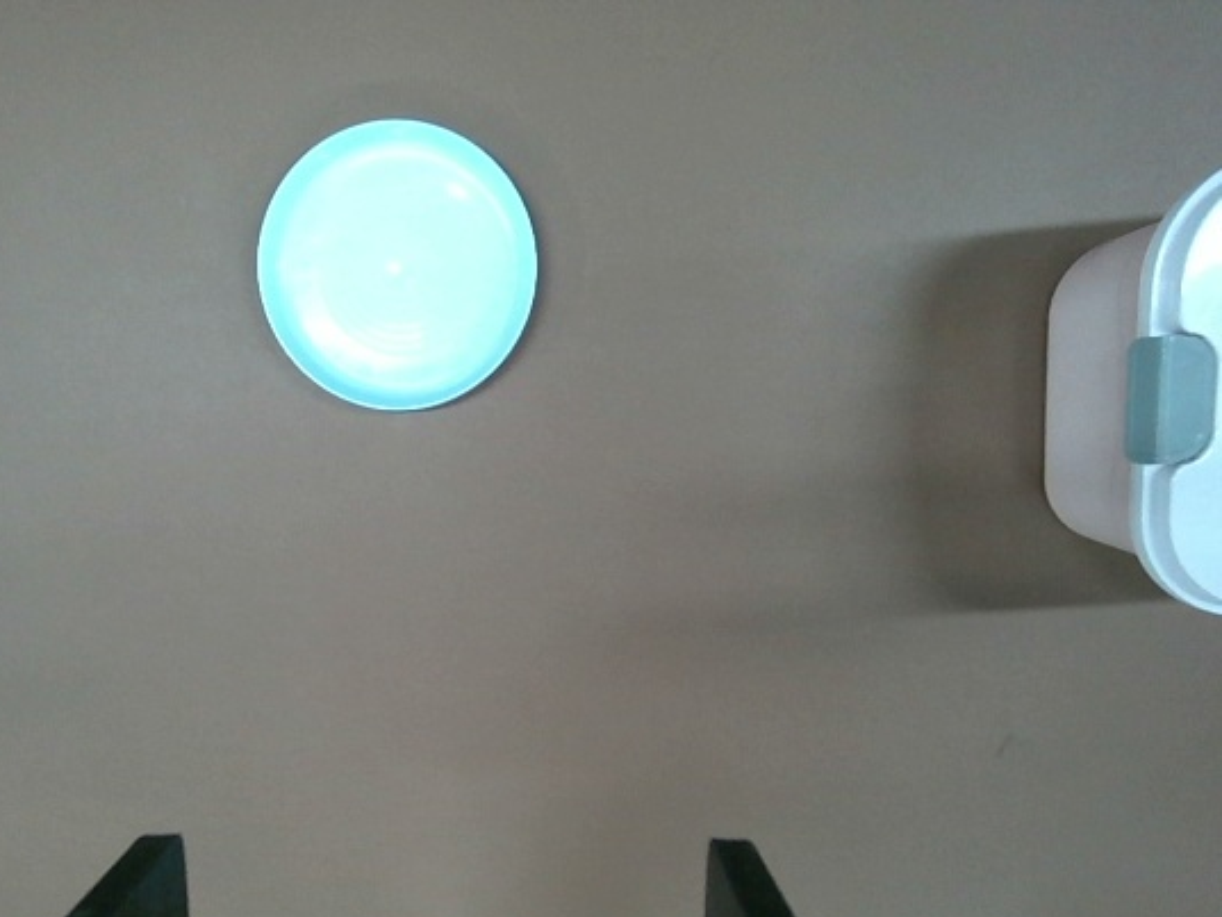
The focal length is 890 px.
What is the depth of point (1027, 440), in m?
0.604
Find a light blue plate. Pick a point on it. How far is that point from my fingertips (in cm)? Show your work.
Where the fingertips would meet: pixel (445, 889), depth ≈ 16.4 cm
Light blue plate: pixel (394, 255), depth ≈ 59.4 cm
Forward = object depth − fingertip depth = 59.4 − 16.4 = 43.0 cm
Right of the fingertips ≈ -6.1 cm
Down from the fingertips ≈ -26.5 cm
Total distance = √(forward² + right² + down²) = √(43.0² + (-6.1)² + (-26.5)²) = 50.9 cm
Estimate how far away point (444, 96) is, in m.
0.581
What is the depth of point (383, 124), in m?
0.566
